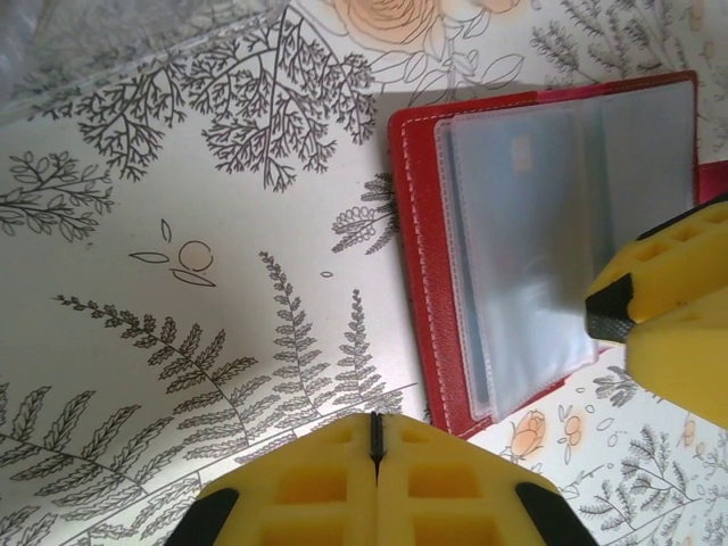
<question>Compute the depth of the spot at (43,209) in camera coordinates.
1) 88 mm
2) 337 mm
3) 172 mm</question>
<answer>1</answer>
<question>is the spot at (407,430) behind the spot at (240,224) depth-wise
1) No
2) Yes</question>
<answer>1</answer>
<question>Work out how far the spot at (61,477) is from the spot at (240,224).
1) 30 mm
2) 45 mm
3) 67 mm</question>
<answer>3</answer>
<question>Depth estimate for the spot at (60,92), please.
1) 185 mm
2) 87 mm</question>
<answer>2</answer>
<question>Farther one, the spot at (61,477) or the spot at (436,461)?
1) the spot at (61,477)
2) the spot at (436,461)</question>
<answer>1</answer>
<question>Find the distance between the spot at (204,231) and the camera.
1) 207 mm
2) 836 mm
3) 103 mm
4) 416 mm</question>
<answer>3</answer>
